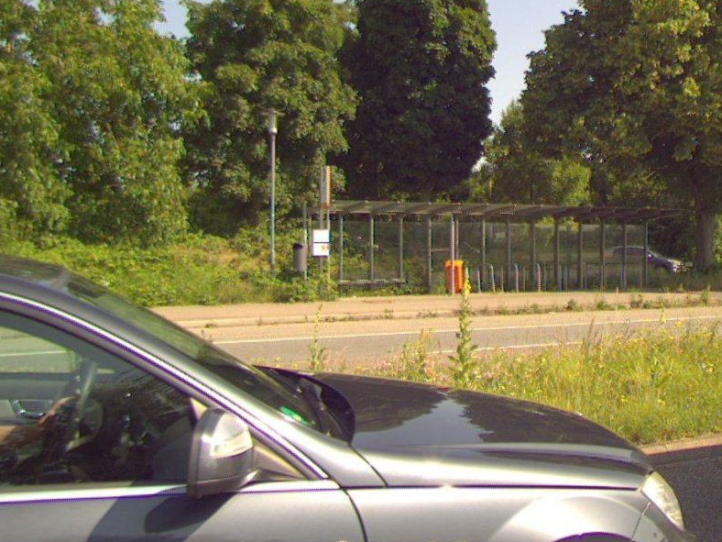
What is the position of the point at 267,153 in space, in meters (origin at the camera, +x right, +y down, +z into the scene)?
(-3.05, -3.81, 31.04)

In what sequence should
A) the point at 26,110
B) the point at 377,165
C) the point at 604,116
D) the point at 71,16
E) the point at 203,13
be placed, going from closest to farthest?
1. the point at 26,110
2. the point at 71,16
3. the point at 604,116
4. the point at 203,13
5. the point at 377,165

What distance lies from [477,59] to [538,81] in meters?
4.40

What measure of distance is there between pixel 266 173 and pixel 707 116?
1408 centimetres

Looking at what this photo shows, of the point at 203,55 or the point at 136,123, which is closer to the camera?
the point at 136,123

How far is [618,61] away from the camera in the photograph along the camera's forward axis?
27.6 m

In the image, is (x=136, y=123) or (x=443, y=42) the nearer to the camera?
(x=136, y=123)

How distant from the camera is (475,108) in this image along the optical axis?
110 ft

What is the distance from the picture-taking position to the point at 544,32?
29234 millimetres

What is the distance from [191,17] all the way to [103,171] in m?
5.94

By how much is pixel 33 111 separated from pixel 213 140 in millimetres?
6515

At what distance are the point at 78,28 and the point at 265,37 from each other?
23.2 ft

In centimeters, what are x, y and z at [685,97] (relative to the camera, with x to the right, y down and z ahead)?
(984, -505, 2611)

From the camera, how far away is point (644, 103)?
89.9 ft

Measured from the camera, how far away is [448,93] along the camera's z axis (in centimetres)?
3300

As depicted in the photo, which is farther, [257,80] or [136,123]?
[257,80]

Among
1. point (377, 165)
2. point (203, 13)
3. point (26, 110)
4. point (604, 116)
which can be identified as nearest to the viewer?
point (26, 110)

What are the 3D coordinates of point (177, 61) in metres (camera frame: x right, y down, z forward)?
(-5.54, -6.21, 28.73)

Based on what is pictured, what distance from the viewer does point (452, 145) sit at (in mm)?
35935

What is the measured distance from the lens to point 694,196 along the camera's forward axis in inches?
1225

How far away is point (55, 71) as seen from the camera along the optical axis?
25.2 m

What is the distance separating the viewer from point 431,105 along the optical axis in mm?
32603

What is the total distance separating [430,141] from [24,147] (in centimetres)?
1403
